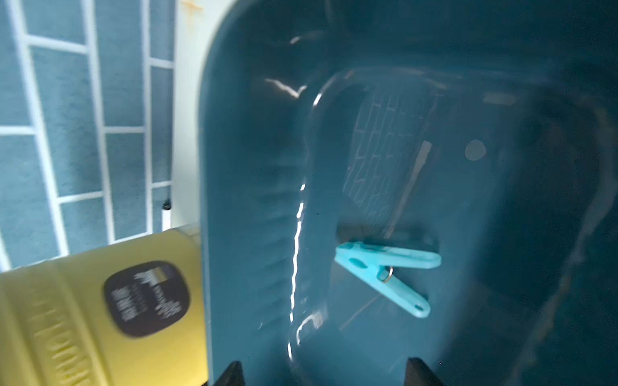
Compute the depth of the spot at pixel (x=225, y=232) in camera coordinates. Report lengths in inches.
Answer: 5.8 inches
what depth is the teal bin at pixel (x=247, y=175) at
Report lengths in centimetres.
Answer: 14.6 centimetres
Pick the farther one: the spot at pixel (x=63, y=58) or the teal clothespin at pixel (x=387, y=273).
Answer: the spot at pixel (x=63, y=58)
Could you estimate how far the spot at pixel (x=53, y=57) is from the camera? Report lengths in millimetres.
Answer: 227 millimetres
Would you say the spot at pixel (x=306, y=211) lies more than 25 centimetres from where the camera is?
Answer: no
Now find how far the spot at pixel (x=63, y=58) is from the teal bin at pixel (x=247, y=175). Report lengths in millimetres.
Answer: 203 millimetres
